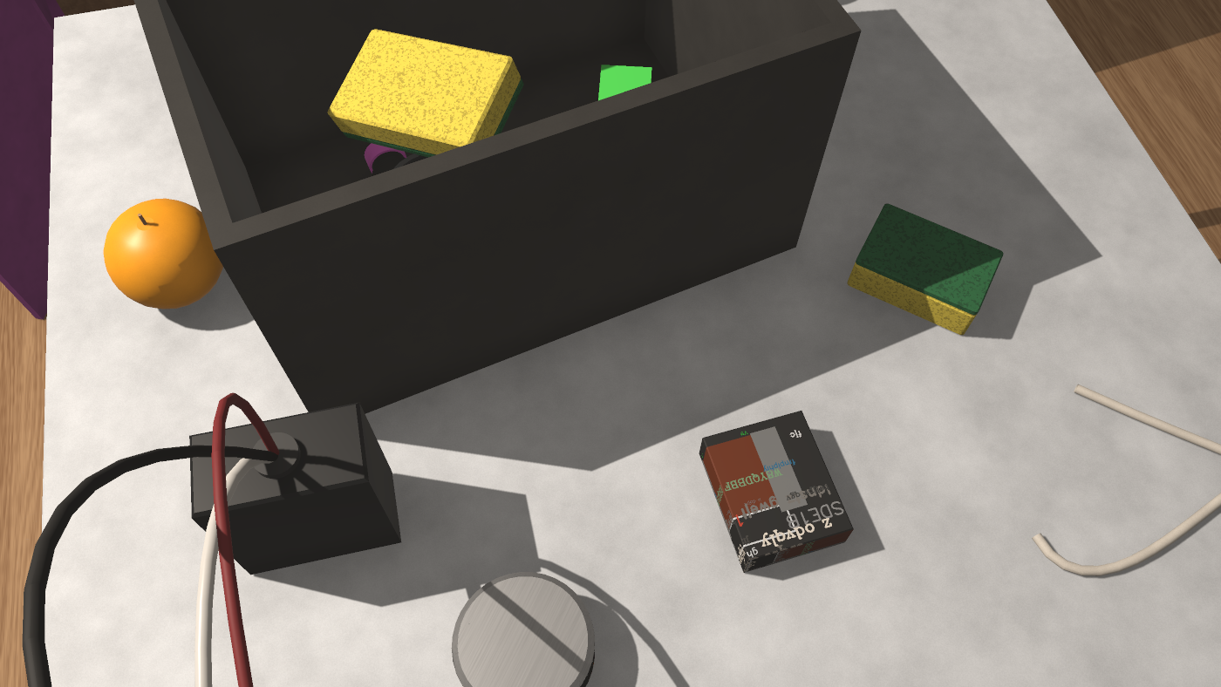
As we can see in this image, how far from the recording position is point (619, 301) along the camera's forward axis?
72.5 centimetres

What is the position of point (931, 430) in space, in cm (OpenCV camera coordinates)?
(22.5, 6.1, 70.0)

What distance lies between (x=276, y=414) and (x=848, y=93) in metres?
0.53

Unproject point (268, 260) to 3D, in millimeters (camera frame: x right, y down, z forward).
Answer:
(-180, -44, 526)

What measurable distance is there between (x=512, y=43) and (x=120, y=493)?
45.0cm

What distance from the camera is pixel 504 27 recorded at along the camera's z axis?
2.625ft

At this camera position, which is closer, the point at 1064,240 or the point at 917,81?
the point at 1064,240

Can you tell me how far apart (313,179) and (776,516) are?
1.473ft

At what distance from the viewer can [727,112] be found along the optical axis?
594 millimetres

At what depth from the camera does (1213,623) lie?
2.087 ft

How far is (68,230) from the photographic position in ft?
2.54

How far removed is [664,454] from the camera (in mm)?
689

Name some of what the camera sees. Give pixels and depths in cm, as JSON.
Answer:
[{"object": "sponge", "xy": [425, 94], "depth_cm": 67.0}]

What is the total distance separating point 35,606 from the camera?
0.955 feet

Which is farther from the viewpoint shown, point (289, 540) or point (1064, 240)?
point (1064, 240)

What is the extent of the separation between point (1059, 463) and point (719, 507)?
9.38 inches

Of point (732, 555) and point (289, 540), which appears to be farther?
point (732, 555)

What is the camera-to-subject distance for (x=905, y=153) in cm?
82.3
